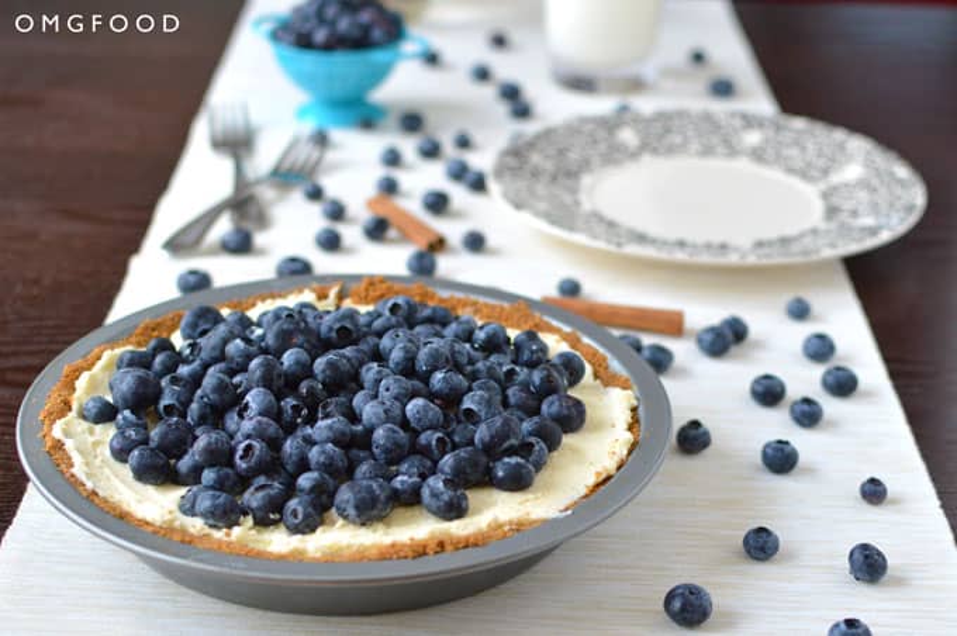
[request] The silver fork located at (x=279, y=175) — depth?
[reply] 1.19 m
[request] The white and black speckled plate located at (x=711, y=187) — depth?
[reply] 1.18 m
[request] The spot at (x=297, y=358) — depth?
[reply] 0.85 m
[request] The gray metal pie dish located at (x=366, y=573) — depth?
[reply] 0.77 m
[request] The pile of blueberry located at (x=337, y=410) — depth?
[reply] 0.83 m
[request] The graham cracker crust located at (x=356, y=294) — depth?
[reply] 0.94 m
